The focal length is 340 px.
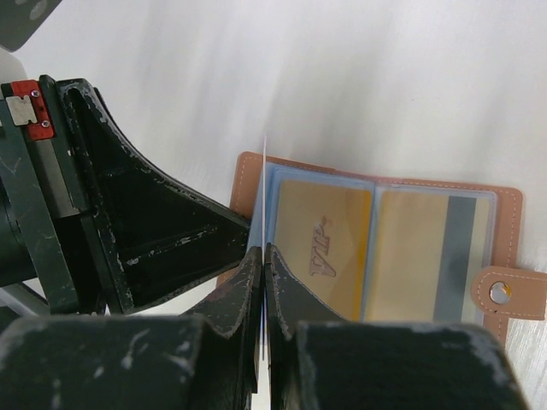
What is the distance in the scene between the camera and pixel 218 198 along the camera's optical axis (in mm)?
253

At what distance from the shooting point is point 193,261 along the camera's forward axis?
16.9cm

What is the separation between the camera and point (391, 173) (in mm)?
201

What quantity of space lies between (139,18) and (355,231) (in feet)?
0.968

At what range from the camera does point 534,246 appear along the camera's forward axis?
16.6 cm

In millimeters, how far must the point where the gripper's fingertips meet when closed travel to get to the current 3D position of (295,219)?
39

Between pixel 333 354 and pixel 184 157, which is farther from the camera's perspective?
pixel 184 157

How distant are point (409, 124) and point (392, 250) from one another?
0.077 meters

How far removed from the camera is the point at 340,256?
0.185m

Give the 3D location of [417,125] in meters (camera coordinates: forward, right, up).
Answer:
(0.198, 0.086, 0.049)

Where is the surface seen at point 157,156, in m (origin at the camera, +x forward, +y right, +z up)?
(0.286, -0.099, 0.044)

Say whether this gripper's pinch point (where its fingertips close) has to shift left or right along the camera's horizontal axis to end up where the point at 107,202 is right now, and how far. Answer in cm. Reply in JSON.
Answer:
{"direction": "left", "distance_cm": 6.7}

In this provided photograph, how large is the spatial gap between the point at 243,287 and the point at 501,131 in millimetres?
168

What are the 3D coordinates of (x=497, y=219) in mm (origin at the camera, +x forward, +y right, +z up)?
(166, 112, -6)

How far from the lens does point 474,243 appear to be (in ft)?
0.553

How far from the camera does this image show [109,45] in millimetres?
336

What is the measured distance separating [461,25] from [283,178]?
5.49 inches

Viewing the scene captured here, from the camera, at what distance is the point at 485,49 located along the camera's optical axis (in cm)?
18.7

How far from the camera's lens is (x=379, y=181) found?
0.658 ft

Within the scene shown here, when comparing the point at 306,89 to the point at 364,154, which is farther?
the point at 306,89

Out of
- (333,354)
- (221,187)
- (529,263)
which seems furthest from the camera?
(221,187)

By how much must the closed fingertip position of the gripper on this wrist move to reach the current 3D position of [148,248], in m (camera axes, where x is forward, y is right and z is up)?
(0.007, -0.055, 0.001)

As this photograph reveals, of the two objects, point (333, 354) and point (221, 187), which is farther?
point (221, 187)

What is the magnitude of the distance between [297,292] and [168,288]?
0.292 feet

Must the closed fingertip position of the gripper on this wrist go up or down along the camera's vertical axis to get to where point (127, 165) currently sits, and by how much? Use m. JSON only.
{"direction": "up", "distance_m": 0.039}

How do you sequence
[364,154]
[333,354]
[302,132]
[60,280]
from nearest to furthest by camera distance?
1. [333,354]
2. [60,280]
3. [364,154]
4. [302,132]

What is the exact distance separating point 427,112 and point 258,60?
5.12 inches
